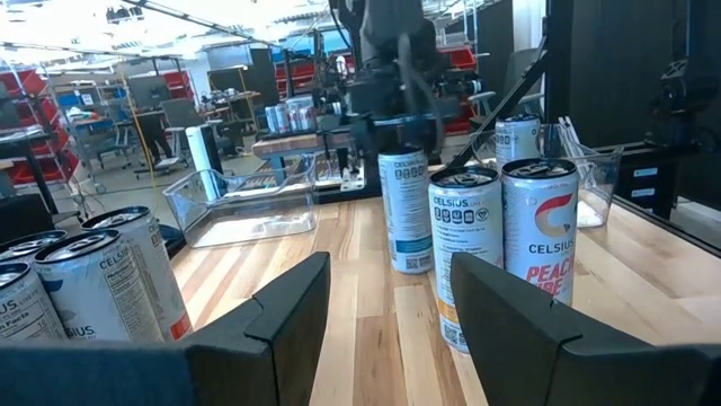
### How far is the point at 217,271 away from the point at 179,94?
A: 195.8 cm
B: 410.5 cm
B

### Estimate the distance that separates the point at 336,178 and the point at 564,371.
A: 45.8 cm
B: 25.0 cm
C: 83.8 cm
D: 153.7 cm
C

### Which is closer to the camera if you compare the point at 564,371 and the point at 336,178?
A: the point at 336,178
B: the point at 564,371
B

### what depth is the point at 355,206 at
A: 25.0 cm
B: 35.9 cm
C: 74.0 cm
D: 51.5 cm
C

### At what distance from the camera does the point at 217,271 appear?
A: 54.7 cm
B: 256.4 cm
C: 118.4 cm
A

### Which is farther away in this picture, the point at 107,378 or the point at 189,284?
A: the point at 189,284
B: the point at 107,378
A

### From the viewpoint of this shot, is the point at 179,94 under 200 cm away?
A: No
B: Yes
A

